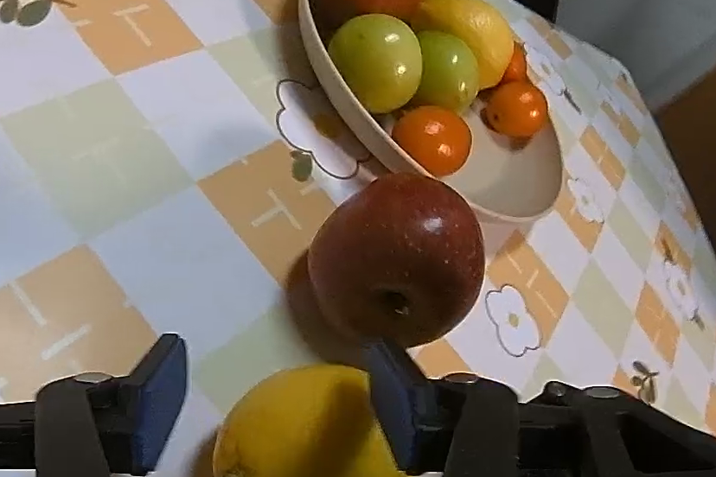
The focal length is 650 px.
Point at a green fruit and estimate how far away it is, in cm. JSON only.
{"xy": [376, 52], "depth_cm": 29.2}
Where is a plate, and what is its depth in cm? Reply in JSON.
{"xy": [506, 181], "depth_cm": 37.3}
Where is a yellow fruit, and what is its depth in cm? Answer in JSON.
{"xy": [299, 458], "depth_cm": 14.7}
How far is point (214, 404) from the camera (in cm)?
20.7
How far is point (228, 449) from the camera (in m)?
0.15
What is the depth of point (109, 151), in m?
0.24
